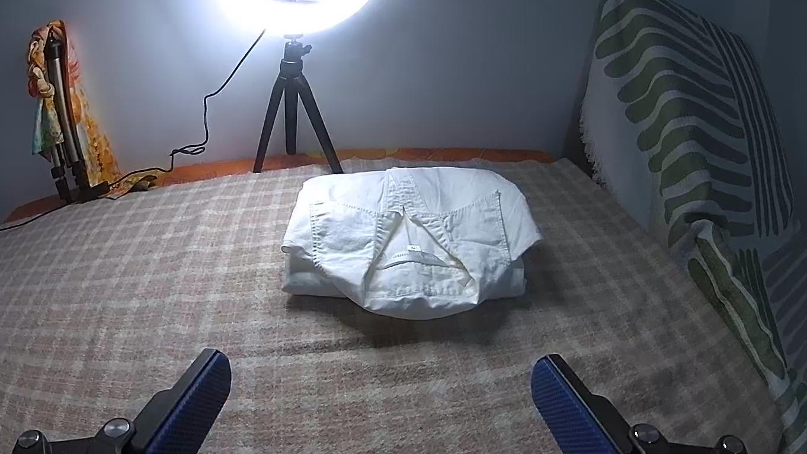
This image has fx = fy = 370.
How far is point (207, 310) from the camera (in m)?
0.327
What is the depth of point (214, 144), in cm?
60.3
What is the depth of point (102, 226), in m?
0.443
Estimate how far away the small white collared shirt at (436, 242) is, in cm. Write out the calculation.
Physical span ≈ 25.3 cm
Opposite edges: (282, 245), (536, 241)
Span in pixels = √((536 - 282)² + (245 - 241)²) = 254 px
Distance = focal length · physical span / span in pixels = 370 · 25.3 / 254 = 36.9 cm
